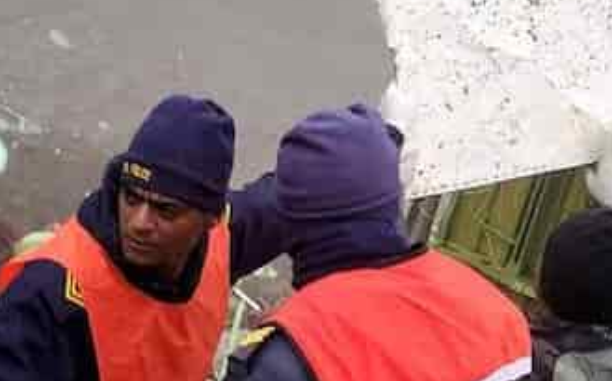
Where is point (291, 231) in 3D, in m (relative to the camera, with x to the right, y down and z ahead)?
(-0.03, 0.07, 1.86)

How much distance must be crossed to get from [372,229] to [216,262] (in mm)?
610

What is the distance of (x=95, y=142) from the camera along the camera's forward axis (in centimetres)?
910

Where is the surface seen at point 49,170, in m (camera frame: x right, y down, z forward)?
(-1.97, -0.16, 8.24)

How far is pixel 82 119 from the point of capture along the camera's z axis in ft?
30.6

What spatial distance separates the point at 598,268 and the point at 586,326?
15cm

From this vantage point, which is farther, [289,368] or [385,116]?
[385,116]

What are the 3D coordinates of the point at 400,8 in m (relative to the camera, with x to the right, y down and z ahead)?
(0.25, -0.49, 3.03)

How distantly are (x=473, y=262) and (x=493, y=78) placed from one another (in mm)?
1667

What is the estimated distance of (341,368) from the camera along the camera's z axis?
1.61 metres

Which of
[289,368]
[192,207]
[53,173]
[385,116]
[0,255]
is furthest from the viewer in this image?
[53,173]

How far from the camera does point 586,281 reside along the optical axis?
2.27 m

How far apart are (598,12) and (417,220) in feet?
5.19

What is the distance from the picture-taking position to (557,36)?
3150 mm

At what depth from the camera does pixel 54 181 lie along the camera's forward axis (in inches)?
319

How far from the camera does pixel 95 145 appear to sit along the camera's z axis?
903 cm

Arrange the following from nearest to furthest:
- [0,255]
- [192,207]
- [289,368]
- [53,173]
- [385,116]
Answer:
[289,368]
[192,207]
[385,116]
[0,255]
[53,173]

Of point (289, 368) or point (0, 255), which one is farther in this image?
point (0, 255)

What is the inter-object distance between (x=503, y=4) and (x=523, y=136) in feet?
1.38

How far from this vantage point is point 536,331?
2.41m

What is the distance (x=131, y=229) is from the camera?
2103 mm

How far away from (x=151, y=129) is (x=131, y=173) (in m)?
0.10
